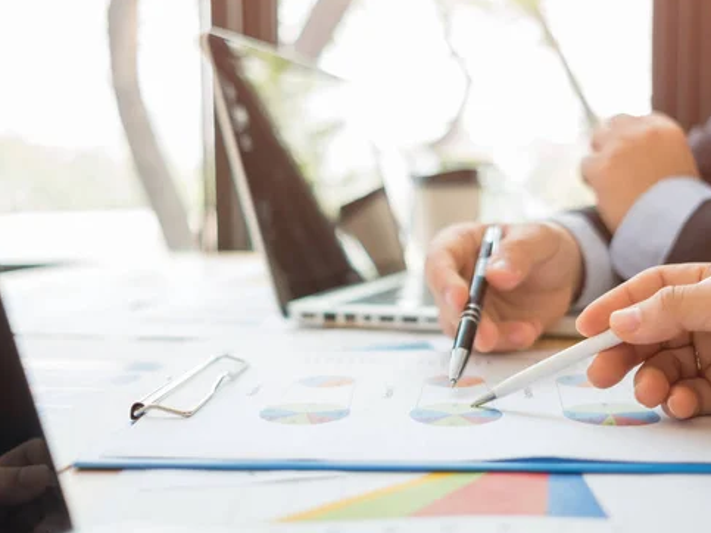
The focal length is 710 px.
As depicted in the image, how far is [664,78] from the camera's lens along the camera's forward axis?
4.37ft

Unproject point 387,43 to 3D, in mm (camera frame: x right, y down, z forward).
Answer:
(70, -484, 1542)

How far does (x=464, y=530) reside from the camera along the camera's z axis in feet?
0.86

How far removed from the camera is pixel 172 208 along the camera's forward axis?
5.33ft

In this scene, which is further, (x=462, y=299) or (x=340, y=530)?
(x=462, y=299)

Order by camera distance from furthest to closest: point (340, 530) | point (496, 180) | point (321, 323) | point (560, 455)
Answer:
point (496, 180), point (321, 323), point (560, 455), point (340, 530)

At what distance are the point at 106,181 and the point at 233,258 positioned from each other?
0.48 metres

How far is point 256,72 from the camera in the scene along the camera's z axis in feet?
2.55

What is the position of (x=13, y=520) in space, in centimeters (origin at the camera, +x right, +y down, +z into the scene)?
(-12, 9, 25)

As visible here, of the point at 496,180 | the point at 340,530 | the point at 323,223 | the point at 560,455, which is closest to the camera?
the point at 340,530

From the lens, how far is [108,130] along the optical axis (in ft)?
5.09

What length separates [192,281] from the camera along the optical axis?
3.21 ft

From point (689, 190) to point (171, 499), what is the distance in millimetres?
516

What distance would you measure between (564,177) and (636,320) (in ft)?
3.68

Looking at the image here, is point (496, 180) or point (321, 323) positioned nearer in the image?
point (321, 323)

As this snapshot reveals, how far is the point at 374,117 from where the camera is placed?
1.50 meters

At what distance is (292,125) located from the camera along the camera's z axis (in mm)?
817

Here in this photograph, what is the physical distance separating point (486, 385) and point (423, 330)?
7.7 inches

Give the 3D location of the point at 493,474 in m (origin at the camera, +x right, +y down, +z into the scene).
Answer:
(0.06, 0.09, 0.31)

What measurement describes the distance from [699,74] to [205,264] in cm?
96

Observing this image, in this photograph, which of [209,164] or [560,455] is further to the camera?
[209,164]

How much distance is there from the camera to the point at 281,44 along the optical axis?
148cm

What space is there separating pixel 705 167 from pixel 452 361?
635 mm
